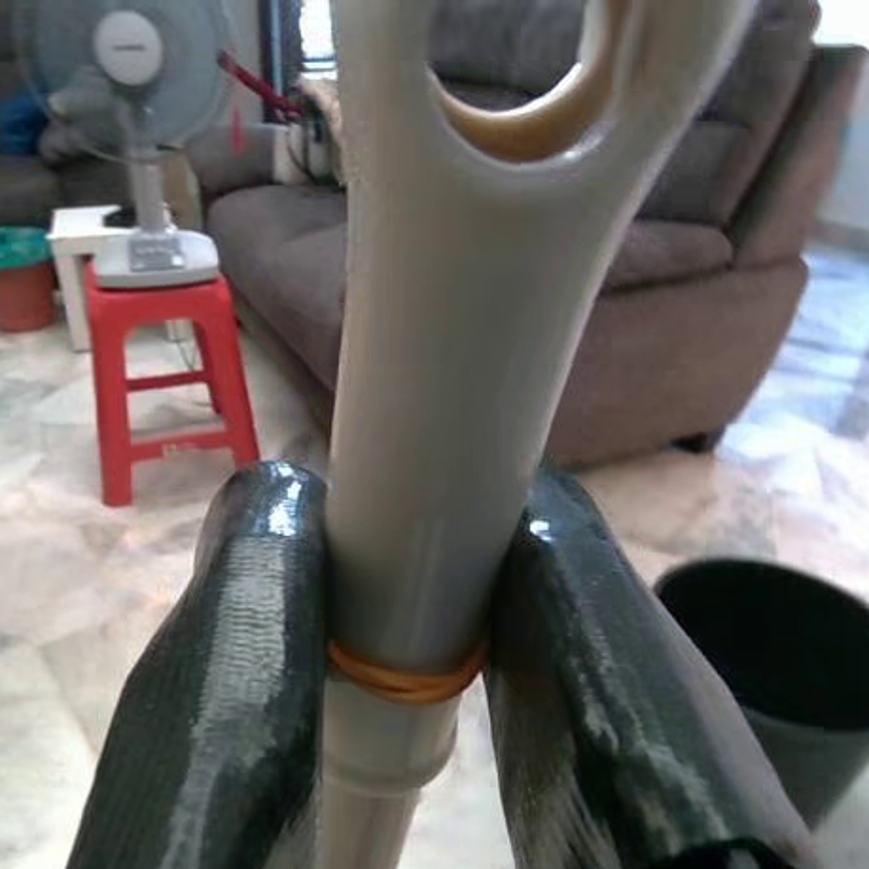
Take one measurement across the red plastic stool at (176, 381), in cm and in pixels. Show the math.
True size ≈ 26.5 cm
Edges: (95, 388), (242, 376)
Size in pixels = √((242 - 95)² + (388 - 376)²) = 147 px
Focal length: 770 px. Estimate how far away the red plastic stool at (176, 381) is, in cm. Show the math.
Distance = focal length × true size / size in pixels = 770 × 26.5 / 147 = 138.8 cm
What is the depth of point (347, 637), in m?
0.08
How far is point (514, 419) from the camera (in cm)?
6.9
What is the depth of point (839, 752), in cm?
77.2
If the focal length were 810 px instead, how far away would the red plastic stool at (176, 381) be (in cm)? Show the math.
Distance = focal length × true size / size in pixels = 810 × 26.5 / 147 = 146.0 cm
